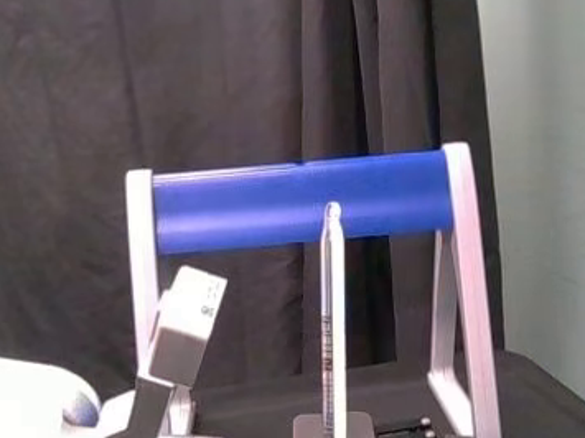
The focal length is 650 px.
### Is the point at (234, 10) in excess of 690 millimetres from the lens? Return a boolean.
true

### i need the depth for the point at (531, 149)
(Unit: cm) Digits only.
119.4

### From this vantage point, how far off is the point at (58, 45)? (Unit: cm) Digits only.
123.9

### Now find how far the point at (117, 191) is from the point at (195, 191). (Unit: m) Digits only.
0.767

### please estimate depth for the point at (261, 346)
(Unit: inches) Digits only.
47.2

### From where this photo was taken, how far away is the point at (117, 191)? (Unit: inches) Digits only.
50.2

